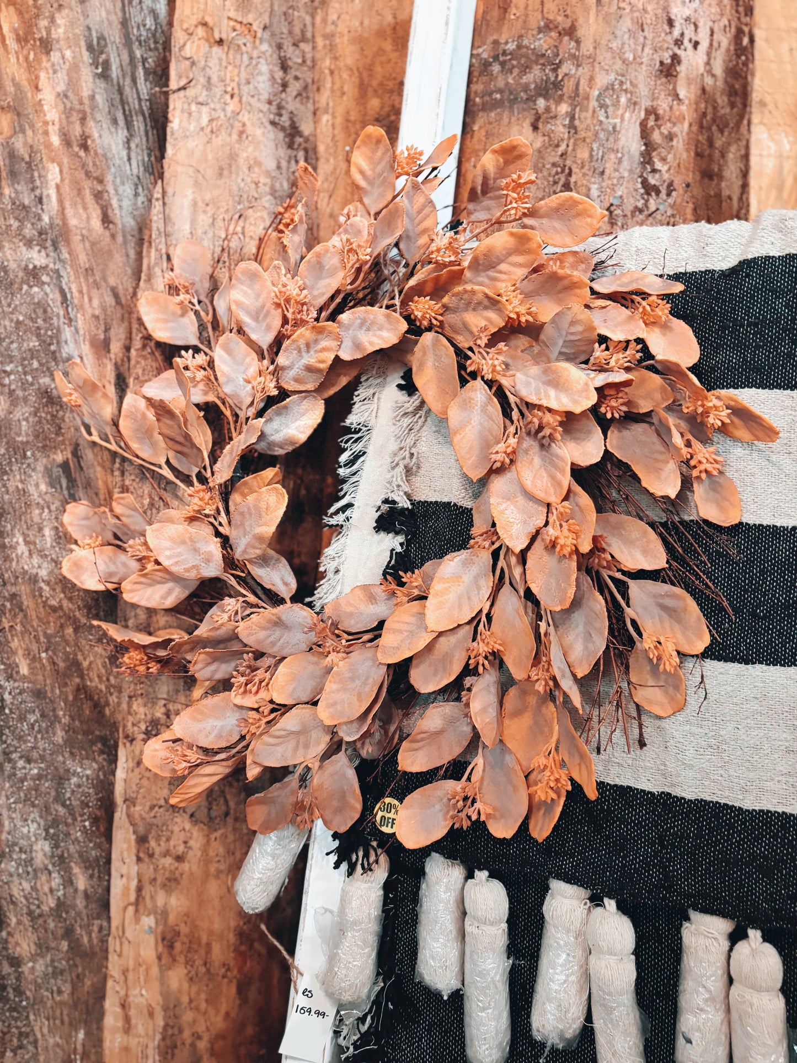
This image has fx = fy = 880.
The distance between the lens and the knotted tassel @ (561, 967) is 25.4 in.
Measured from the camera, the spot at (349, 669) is 25.3 in away.
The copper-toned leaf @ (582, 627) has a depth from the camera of 24.1 in.
